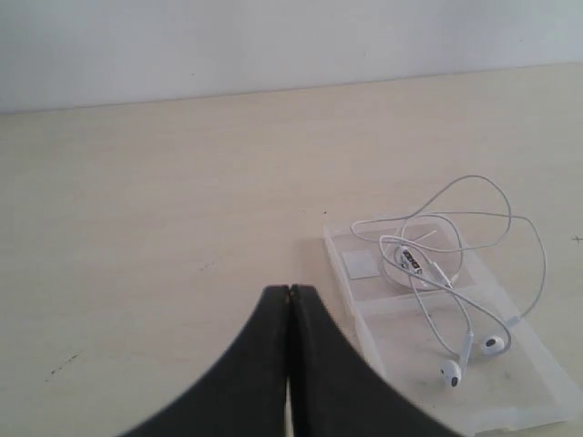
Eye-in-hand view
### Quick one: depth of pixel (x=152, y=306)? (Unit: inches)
Maybe 14.4in.

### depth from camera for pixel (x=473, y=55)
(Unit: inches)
28.7in or so.

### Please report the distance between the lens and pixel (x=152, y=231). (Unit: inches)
Maybe 17.5in.

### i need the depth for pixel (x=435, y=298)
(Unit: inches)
It's about 14.1in away.

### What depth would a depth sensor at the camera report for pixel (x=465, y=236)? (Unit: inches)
16.4in from the camera.

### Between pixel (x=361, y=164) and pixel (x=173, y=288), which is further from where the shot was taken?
Pixel (x=361, y=164), it's more distant.

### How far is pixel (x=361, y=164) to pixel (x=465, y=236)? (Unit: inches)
Somewhere around 6.2in.

